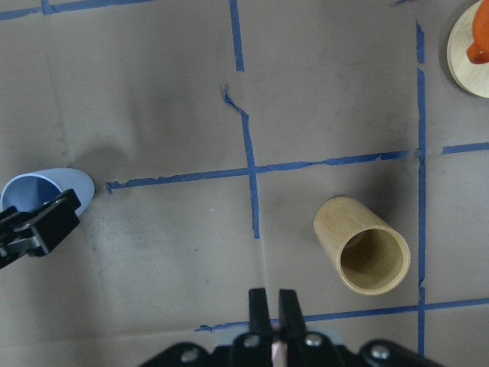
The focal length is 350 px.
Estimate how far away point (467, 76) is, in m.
0.46
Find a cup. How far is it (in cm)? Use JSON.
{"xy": [369, 255], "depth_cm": 47.1}
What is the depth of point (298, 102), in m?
0.48
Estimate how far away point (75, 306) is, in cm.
54.5
